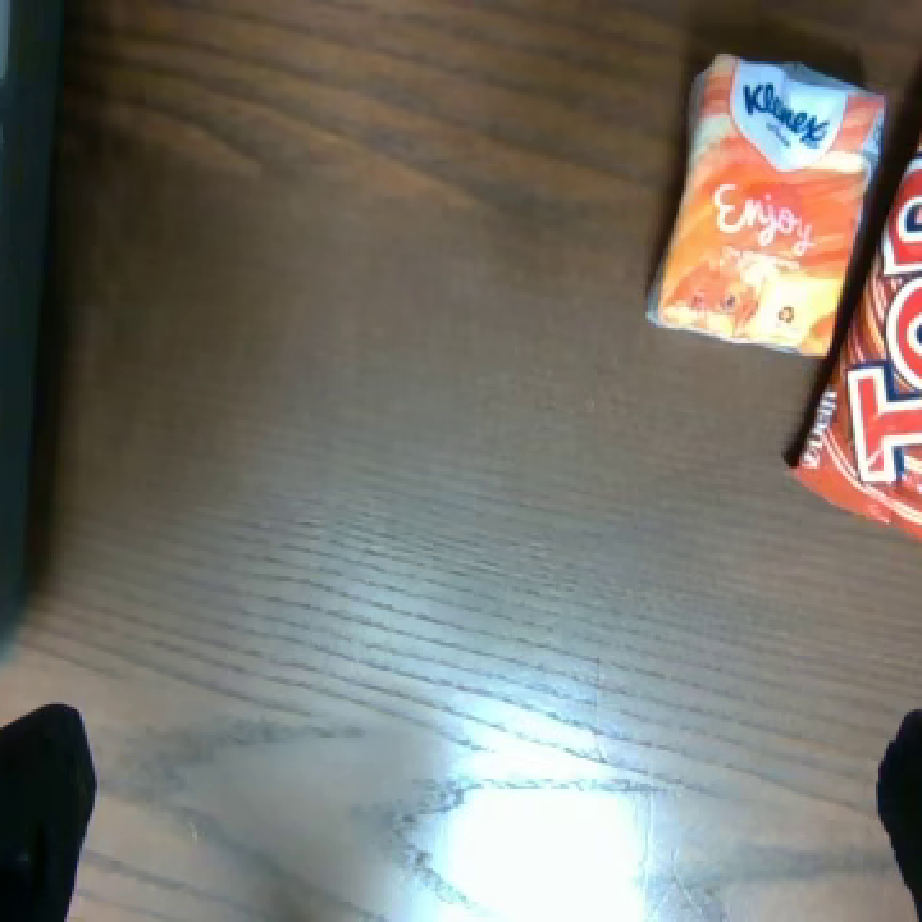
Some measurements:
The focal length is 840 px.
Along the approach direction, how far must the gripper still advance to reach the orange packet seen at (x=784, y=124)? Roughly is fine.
17cm

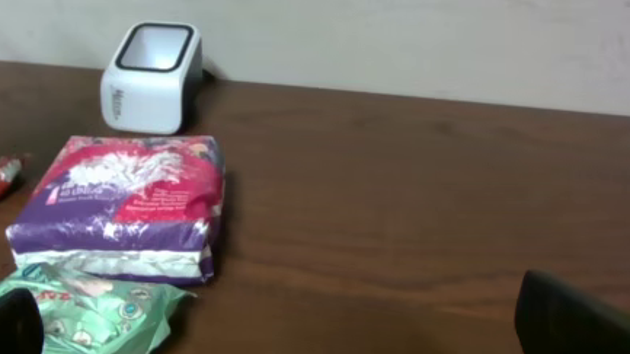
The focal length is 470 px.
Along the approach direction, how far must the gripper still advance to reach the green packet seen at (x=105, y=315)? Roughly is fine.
12cm

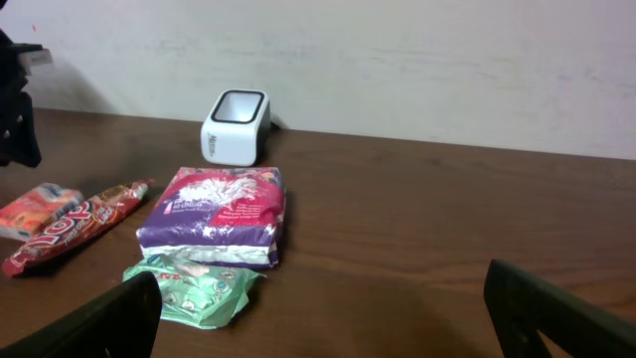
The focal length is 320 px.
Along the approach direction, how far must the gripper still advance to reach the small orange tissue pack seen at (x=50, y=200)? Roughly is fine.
25cm

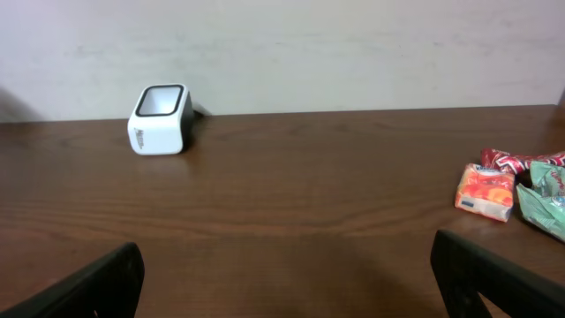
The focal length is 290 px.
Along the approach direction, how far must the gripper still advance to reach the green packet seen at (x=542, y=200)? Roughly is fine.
18cm

